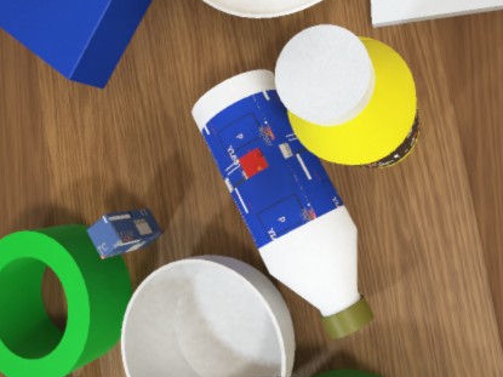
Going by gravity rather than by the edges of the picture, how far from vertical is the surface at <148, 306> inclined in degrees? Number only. 8
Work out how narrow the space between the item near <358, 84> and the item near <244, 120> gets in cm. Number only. 1.2
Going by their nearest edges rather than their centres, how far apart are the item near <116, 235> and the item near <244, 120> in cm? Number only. 8.1
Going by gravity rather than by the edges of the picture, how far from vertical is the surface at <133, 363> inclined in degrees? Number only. 2
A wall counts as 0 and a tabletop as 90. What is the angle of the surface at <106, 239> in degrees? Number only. 90
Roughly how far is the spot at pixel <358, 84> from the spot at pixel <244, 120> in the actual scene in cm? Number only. 13.8
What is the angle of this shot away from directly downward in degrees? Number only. 22
